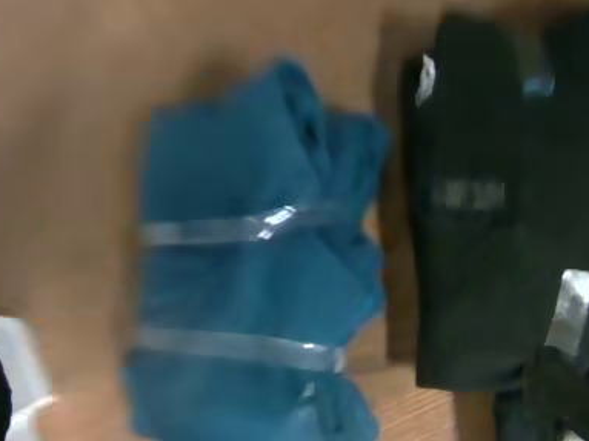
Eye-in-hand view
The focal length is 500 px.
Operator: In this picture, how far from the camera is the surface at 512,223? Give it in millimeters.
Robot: 236 millimetres
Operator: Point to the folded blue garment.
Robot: 249,278
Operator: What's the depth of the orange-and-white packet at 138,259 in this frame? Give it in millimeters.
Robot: I don't see an orange-and-white packet.
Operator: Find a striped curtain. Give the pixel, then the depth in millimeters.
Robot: This photo doesn't show any striped curtain.
